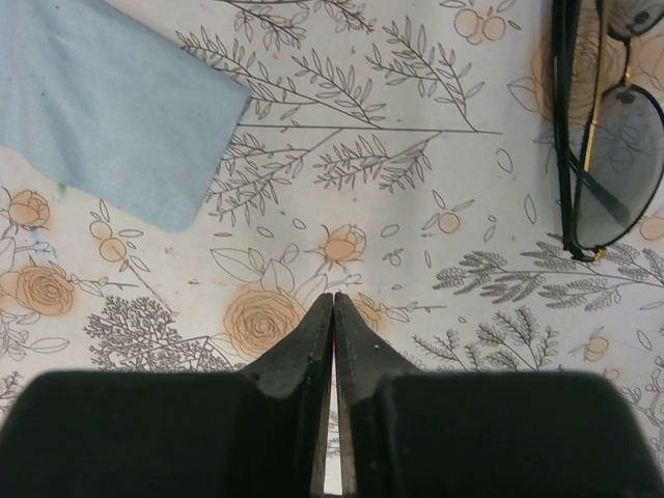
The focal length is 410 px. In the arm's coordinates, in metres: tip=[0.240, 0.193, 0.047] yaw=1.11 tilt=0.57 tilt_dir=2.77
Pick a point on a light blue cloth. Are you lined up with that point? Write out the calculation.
Light blue cloth: pixel (122, 118)
Spot straight below the gripper: (337, 271)
Error right in the image ≈ -0.087 m
Error up in the image ≈ 0.067 m
Image right, in the arm's axes = (cos(yaw), sin(yaw)) = (cos(1.11), sin(1.11)) = (0.445, 0.896)
Image up, in the arm's axes = (-sin(yaw), cos(yaw)) = (-0.896, 0.445)
Move = error right × image right + error up × image up = -0.087 × (0.445, 0.896) + 0.067 × (-0.896, 0.445) = (-0.099, -0.048) m
Goal = tip + move = (0.240, 0.193) + (-0.099, -0.048) = (0.141, 0.145) m
Length of the move = √((-0.099)² + (-0.048)²) = 0.110 m
Lined up (within 0.02 m)? 0.110 ≥ 0.02, so no
